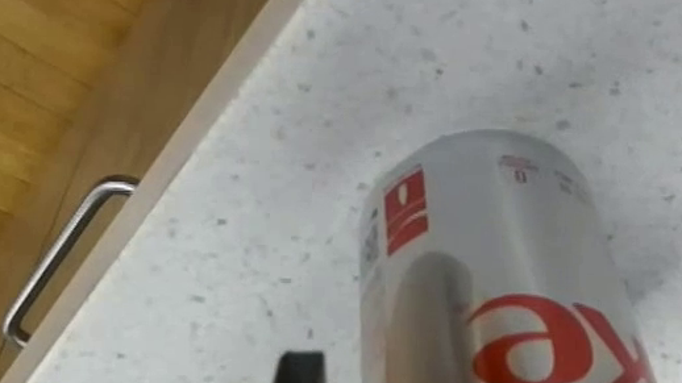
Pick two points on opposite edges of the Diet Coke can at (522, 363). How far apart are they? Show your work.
Actual size: about 5.3 cm
Opposite edges: (364, 371), (648, 357)
Size in pixels = sqrt((648 - 364)^2 + (371 - 357)^2) = 284 px
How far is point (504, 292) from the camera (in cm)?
17.9
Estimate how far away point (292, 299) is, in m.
0.246
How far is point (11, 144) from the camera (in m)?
1.192
